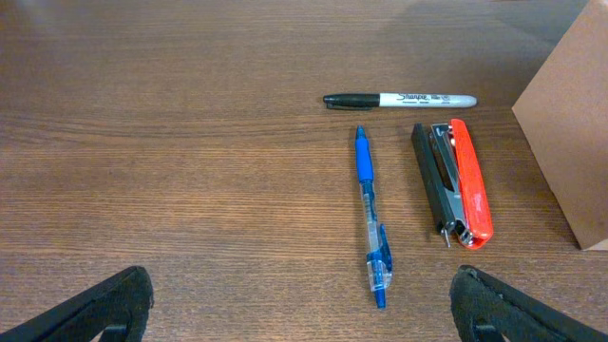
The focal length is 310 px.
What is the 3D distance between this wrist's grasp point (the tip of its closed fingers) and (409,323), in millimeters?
125

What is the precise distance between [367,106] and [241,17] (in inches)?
8.46

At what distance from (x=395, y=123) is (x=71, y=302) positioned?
256mm

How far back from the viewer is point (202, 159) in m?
0.261

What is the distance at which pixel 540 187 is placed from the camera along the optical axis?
232 millimetres

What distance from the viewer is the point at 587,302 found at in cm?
18.7

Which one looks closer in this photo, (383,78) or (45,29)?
(383,78)

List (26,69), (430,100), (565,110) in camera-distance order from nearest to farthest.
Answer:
(565,110), (430,100), (26,69)

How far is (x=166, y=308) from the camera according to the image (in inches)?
7.70

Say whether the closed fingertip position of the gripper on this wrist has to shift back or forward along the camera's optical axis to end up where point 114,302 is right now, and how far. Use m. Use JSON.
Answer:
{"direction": "back", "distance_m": 0.018}

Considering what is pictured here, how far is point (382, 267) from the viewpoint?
19.6 centimetres

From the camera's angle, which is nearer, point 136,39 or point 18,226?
point 18,226

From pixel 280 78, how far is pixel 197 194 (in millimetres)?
147

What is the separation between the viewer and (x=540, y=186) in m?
0.232

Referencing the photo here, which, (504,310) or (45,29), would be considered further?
(45,29)

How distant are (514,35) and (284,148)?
29.3 centimetres

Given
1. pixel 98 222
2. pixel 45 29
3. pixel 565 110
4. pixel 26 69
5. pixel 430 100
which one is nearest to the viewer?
pixel 565 110

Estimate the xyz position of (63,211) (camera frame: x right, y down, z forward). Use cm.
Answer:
(-18.8, 3.1, 23.8)

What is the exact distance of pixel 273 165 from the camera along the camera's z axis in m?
0.254

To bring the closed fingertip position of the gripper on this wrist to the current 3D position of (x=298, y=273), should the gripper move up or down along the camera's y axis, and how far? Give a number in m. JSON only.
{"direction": "down", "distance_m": 0.033}

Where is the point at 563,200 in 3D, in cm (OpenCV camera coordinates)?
(17.9, 2.0, 21.1)

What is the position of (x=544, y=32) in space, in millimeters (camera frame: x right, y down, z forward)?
(267, -155, 340)

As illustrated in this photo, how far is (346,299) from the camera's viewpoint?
0.637 ft

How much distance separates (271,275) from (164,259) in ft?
0.249

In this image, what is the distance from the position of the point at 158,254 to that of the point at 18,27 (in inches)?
15.71

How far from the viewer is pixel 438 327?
183 millimetres

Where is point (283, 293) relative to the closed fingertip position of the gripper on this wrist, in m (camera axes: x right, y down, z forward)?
(-0.013, 0.044, 0.103)
